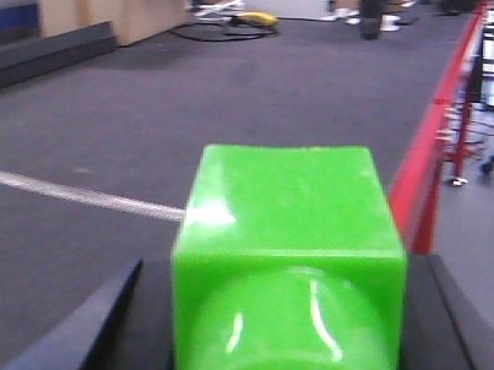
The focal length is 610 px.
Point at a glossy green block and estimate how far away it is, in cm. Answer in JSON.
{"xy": [291, 260], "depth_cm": 8.9}
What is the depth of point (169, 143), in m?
0.943
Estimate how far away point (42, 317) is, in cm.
57.0
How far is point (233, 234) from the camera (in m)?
0.093
